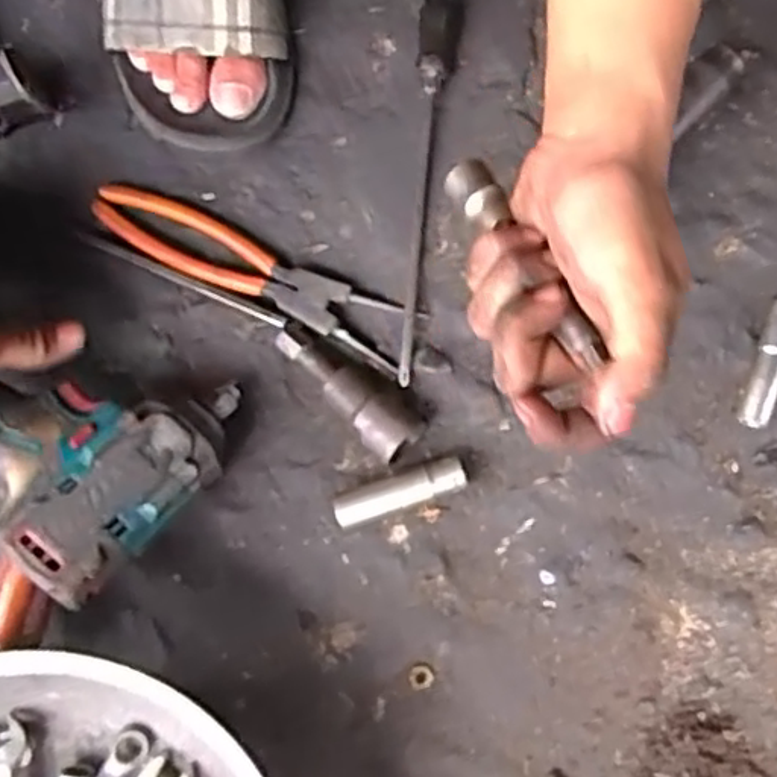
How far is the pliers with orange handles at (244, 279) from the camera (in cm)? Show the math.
Edges: (91, 209), (395, 362)
Actual size ≈ 21.3 cm
Apparent size = sqrt((395 - 91)^2 + (362 - 209)^2) = 340 px
Focal length ≈ 870 px
Distance from the camera = focal length * actual size / apparent size = 870 * 21.3 / 340 = 54.5 cm
